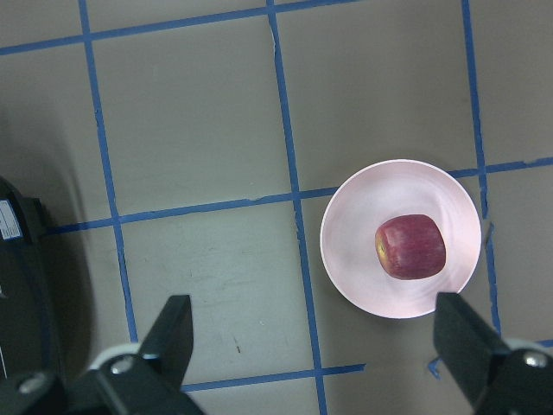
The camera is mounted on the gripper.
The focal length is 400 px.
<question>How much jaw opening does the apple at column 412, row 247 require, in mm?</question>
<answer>77 millimetres.</answer>
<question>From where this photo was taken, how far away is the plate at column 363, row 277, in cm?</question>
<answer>51.9 centimetres.</answer>
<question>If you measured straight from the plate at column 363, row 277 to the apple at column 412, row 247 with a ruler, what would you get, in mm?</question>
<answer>96 millimetres.</answer>
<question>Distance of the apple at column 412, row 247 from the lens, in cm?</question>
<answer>44.4 centimetres.</answer>
